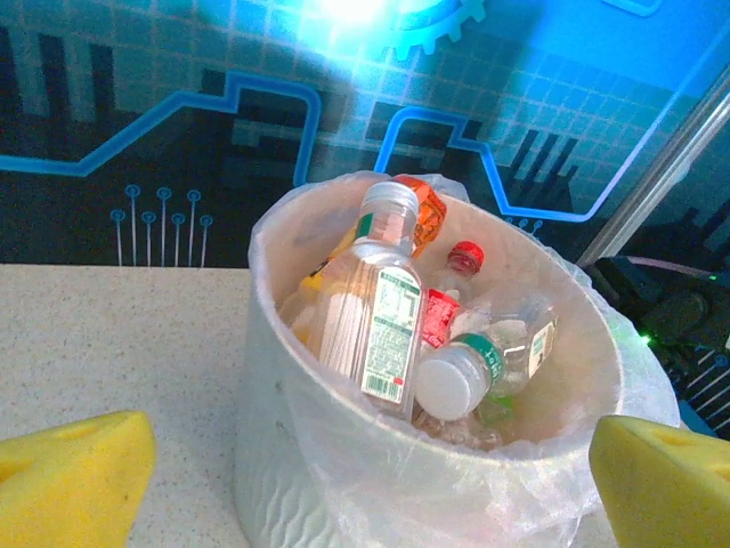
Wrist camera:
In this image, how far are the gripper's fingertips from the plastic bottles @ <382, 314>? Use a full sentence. The separation between the fingertips and the plastic bottles @ <382, 314> measures 15.7 centimeters.
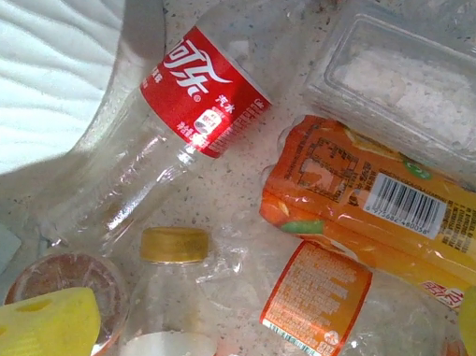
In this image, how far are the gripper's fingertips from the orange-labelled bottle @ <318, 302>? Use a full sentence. The separation between the fingertips and the orange-labelled bottle @ <318, 302> measures 9.0 centimeters.
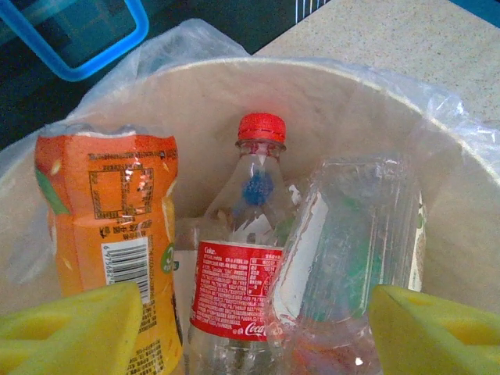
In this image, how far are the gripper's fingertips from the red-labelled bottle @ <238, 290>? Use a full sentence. The separation between the fingertips and the red-labelled bottle @ <238, 290> measures 6.2 centimeters.
